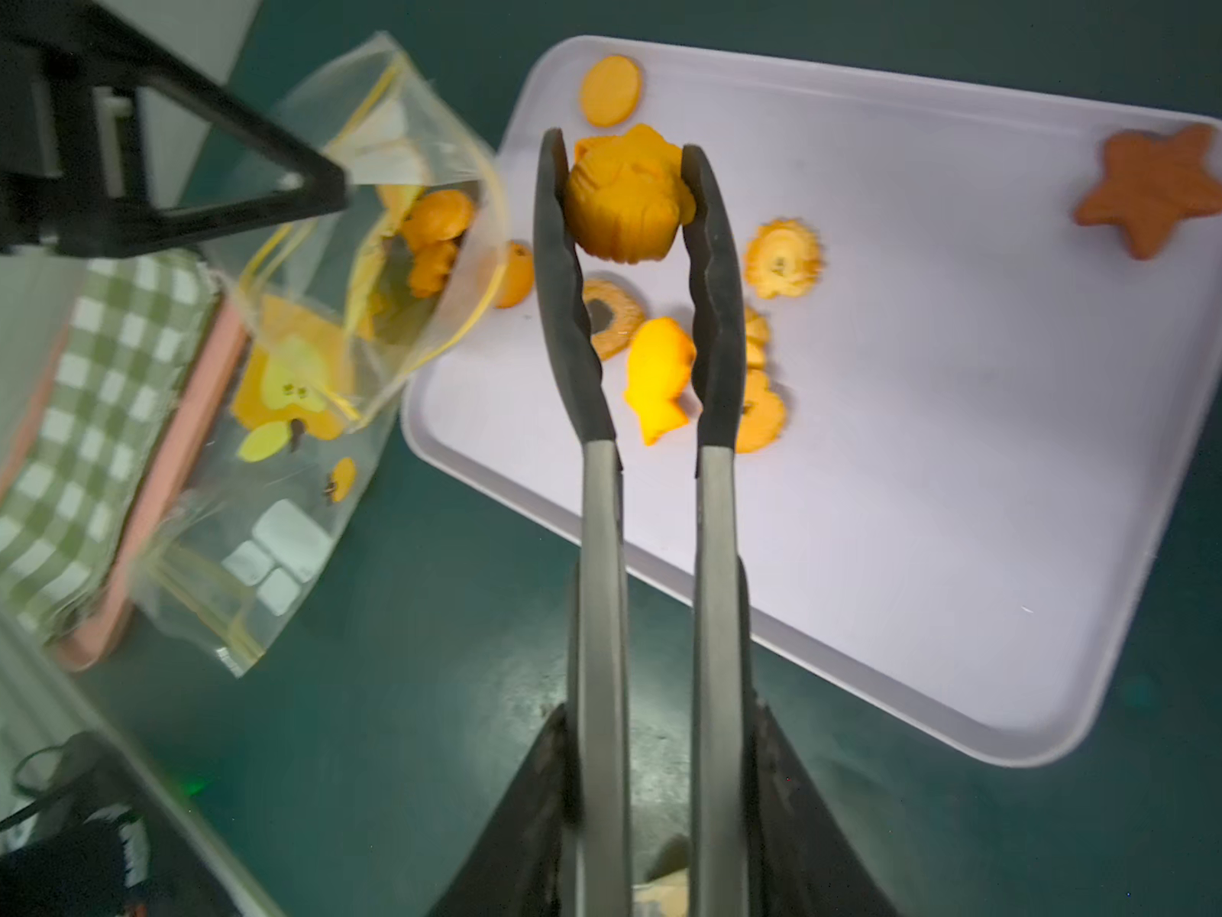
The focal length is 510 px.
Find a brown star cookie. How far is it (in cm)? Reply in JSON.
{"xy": [1158, 186], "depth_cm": 22.1}
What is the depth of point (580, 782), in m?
0.073
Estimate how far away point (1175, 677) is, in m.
0.204
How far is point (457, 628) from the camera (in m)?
0.310
